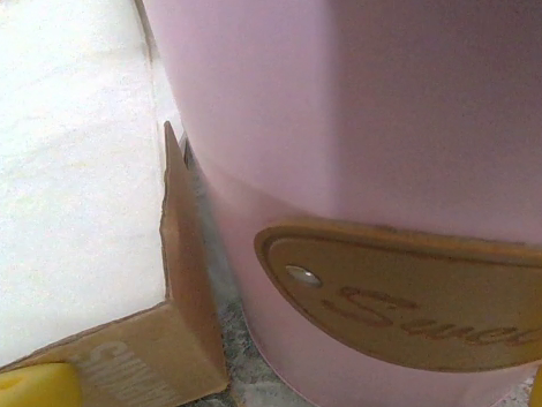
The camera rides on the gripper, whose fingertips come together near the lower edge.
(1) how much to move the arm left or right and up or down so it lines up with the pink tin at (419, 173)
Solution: 12 mm right and 55 mm up, roughly.
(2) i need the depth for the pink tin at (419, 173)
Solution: It's roughly 50 mm from the lens.
